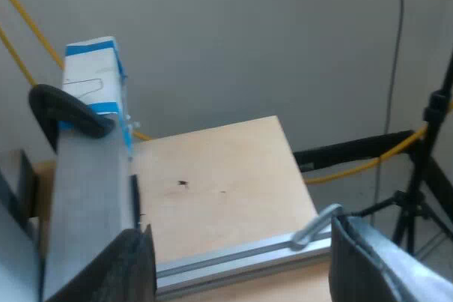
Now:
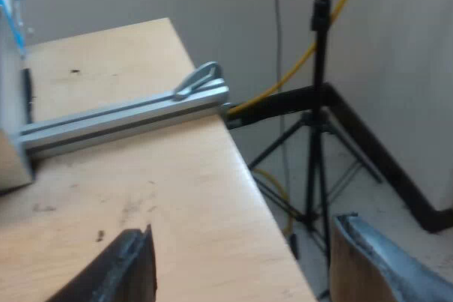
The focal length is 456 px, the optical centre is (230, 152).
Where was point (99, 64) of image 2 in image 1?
[207, 175]
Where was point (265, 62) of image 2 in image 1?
[349, 112]
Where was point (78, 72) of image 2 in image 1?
[186, 184]
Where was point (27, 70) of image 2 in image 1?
[135, 177]
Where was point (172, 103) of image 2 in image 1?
[292, 252]
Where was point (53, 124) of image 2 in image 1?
[168, 268]
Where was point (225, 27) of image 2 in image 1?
[312, 79]
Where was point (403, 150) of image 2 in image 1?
out of view
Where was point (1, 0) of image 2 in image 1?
[115, 104]
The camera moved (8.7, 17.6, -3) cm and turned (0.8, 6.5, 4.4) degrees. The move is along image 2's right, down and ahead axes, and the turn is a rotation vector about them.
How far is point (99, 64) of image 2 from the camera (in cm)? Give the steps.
Same point in image 1: (207, 175)
Lens distortion: small
Without the rotation = (207, 175) rotated by (-0.8, -6.5, -4.4) degrees = (157, 185)
Disparity in y = 185 - 64 = 121 px
Pixels from centre = 185 - 152 = 33 px
Depth = (focal length × move down - pixels from centre × move ahead) / disparity = (456 × 17.6 - 33 × (-3)) / 121 = (8025.6 - (-99)) / 121 = 8124.6 / 121 = 67.1 cm
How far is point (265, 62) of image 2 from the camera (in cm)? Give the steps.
Same point in image 1: (349, 112)
Lens distortion: small
Without the rotation = (349, 112) rotated by (-0.8, -6.5, -4.4) degrees = (292, 112)
Disparity in y = 112 - 62 = 50 px
Pixels from centre = 112 - 152 = -40 px
Depth = (focal length × move down - pixels from centre × move ahead) / disparity = (456 × 17.6 - (-40) × (-3)) / 50 = (8025.6 - 120) / 50 = 7905.6 / 50 = 158.1 cm
